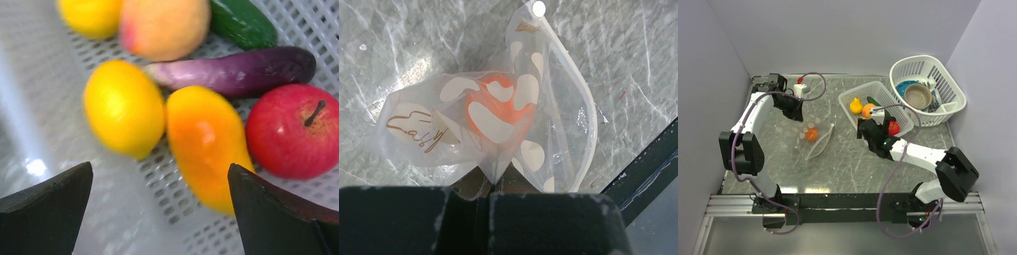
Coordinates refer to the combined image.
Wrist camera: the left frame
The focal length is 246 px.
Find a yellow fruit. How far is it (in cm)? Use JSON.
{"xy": [124, 107], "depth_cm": 18.8}
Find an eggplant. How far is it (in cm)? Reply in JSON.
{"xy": [237, 73], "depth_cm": 21.1}
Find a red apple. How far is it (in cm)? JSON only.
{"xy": [300, 129], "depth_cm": 17.9}
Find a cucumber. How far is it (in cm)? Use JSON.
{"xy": [241, 20], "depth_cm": 22.4}
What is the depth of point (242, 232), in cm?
12.1
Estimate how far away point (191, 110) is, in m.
0.197
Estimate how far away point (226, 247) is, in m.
0.214
